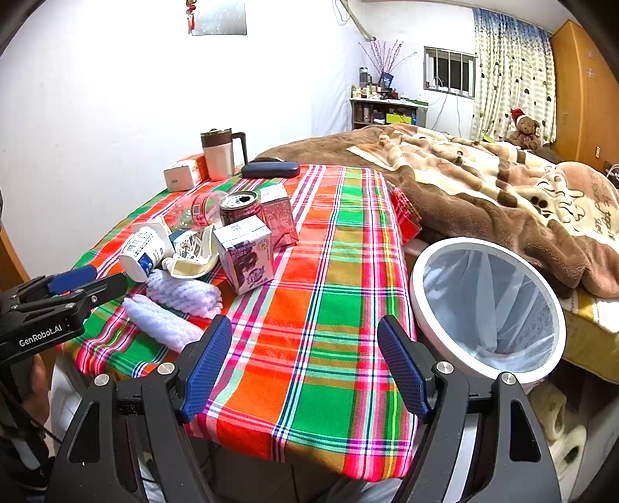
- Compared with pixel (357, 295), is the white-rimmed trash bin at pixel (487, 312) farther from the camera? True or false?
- True
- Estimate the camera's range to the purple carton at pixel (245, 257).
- 23.6 centimeters
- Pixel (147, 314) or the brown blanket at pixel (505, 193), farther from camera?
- The brown blanket at pixel (505, 193)
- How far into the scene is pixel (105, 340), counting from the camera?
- 19.5 centimeters
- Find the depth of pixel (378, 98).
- 203.1 centimeters
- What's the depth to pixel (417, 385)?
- 7.1 centimeters
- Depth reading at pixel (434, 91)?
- 190.4 centimeters
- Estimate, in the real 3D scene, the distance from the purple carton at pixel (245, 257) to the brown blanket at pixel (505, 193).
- 83.7 centimeters
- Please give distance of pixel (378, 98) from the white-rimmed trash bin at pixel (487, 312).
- 240.6 centimeters
